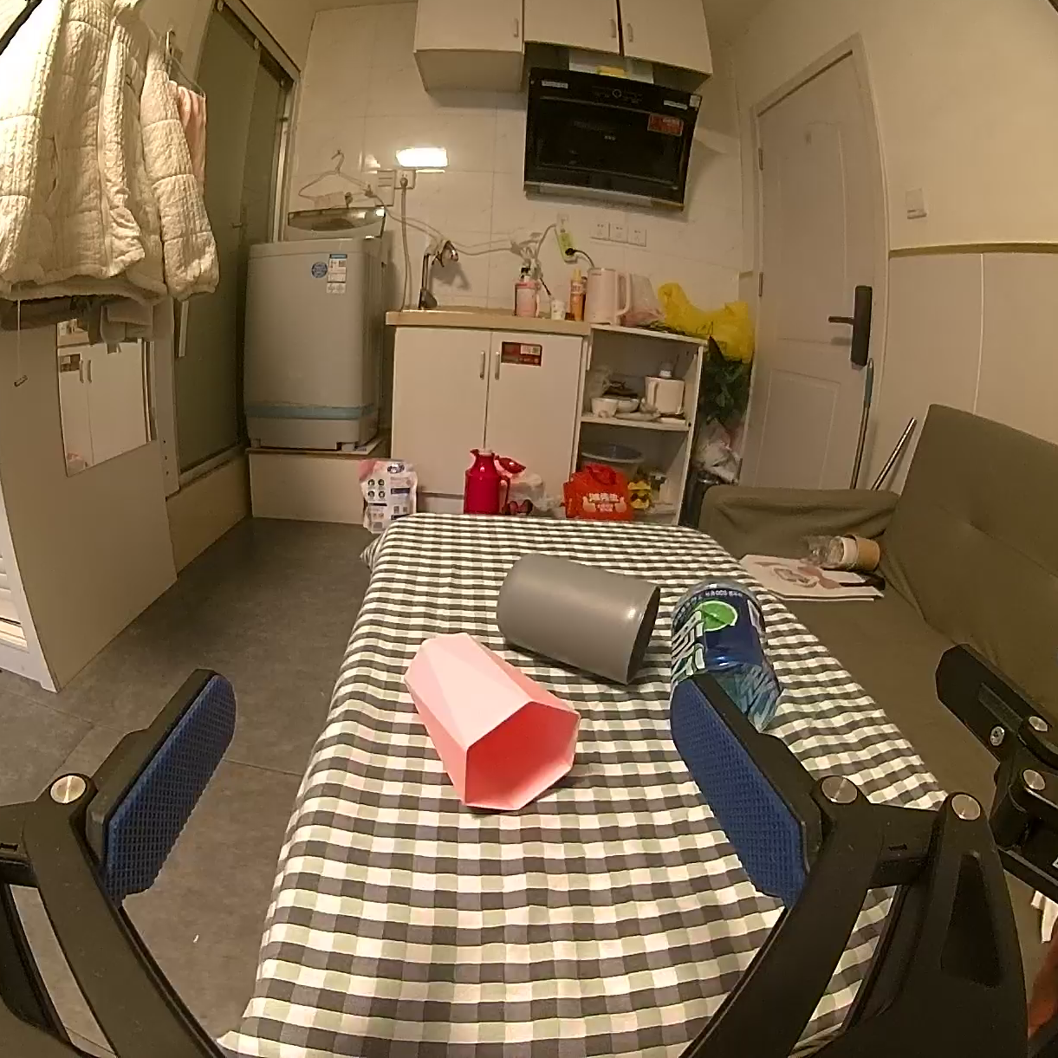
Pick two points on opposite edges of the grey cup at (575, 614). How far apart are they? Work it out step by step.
True span ≈ 7.1 cm
Edge pixels: (561, 665), (589, 565)
Apparent span = sqrt((589 - 561)^2 + (665 - 565)^2) = 104 px
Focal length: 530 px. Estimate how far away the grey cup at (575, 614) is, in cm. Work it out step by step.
Depth = focal length * true span / apparent span = 530 * 7.1 / 104 = 36.2 cm
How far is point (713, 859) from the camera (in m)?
0.20
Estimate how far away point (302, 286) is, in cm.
174.6
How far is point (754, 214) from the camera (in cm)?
183.6
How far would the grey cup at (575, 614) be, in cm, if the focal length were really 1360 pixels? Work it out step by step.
Depth = focal length * true span / apparent span = 1360 * 7.1 / 104 = 92.8 cm
